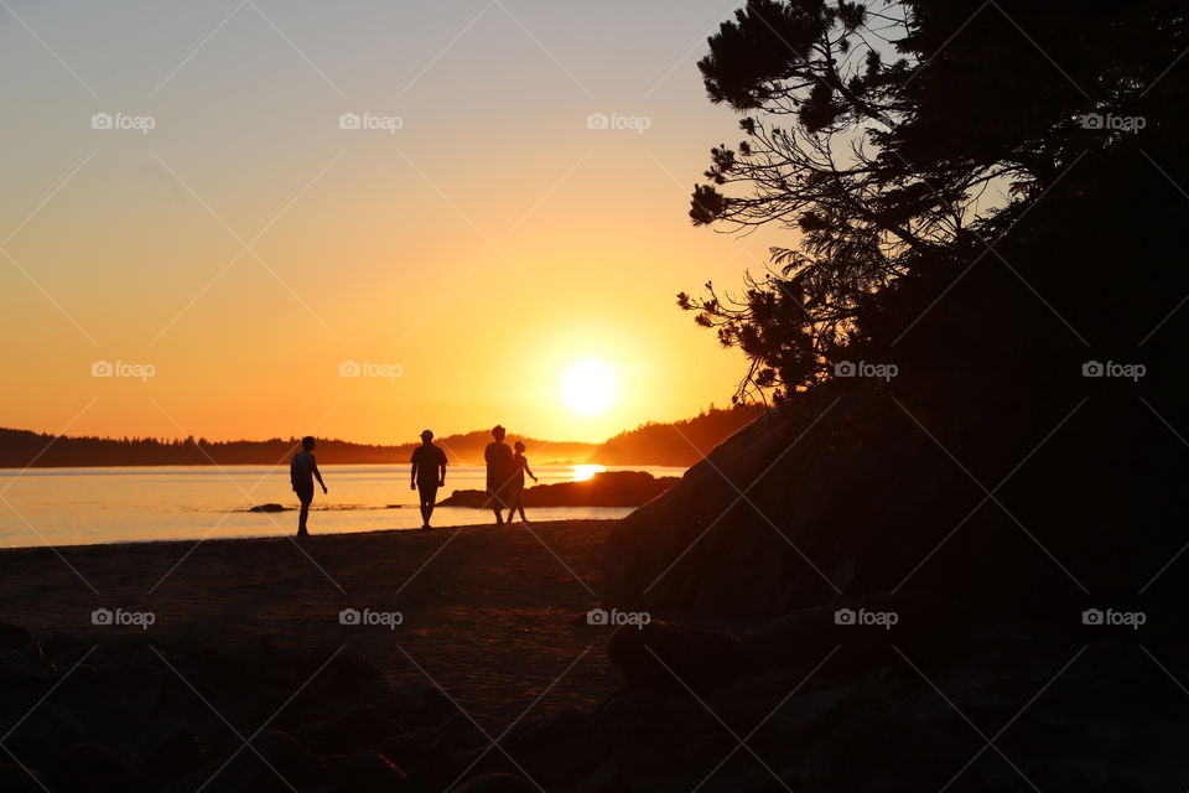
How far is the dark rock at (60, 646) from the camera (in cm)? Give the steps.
Opposite edges: (40, 646), (80, 646)
Physical size ≈ 35.0 cm
Size in pixels = 80 - 40 = 40 px
Focal length ≈ 960 px
Depth = focal length * physical size / size in pixels = 960 * 35.0 / 40 = 840.0 cm
